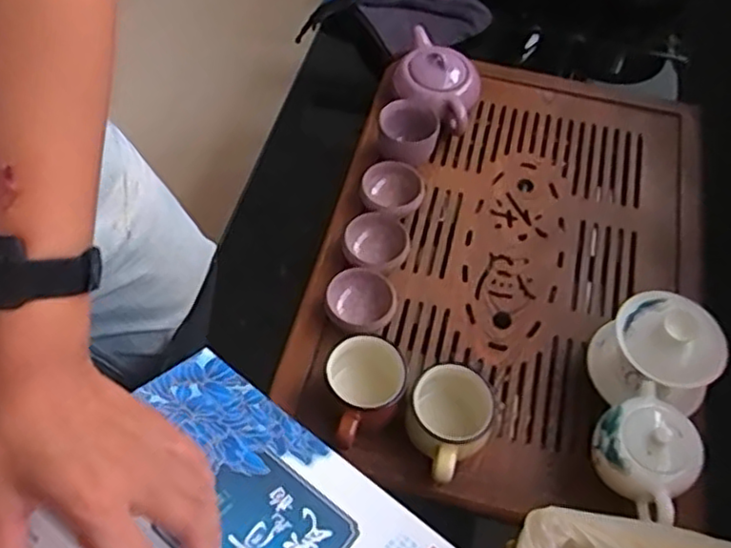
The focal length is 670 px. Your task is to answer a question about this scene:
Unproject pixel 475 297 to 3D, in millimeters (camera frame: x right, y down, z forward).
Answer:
(110, 24, 673)

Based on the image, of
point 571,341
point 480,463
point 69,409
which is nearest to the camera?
point 69,409

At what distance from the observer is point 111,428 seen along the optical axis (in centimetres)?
35.5

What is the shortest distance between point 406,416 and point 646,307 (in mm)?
233

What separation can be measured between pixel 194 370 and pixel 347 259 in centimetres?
21.5

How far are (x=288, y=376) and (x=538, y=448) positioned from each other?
236 millimetres

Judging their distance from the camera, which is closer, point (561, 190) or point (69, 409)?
point (69, 409)

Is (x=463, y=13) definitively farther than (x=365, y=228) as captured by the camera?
Yes

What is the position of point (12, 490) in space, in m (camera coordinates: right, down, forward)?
(-0.179, 0.110, 0.336)

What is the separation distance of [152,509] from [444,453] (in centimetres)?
26.1

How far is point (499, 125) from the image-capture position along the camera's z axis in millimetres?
807

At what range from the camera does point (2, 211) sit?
0.321m

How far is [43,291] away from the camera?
33.0cm

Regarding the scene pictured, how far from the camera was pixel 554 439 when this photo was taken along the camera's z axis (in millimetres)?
597

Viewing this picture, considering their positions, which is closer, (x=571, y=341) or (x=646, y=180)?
(x=571, y=341)

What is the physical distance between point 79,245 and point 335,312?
30.8 cm

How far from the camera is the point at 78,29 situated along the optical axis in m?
0.311

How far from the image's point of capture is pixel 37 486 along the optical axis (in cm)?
33.4

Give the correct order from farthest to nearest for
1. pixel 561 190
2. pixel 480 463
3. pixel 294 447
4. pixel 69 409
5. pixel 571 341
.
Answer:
pixel 561 190
pixel 571 341
pixel 480 463
pixel 294 447
pixel 69 409

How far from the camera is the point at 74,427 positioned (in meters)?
0.341

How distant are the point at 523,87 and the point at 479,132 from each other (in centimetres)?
9.8

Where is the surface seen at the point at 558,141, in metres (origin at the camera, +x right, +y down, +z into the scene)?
(0.227, -0.157, 0.797)

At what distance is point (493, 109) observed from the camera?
2.667 feet
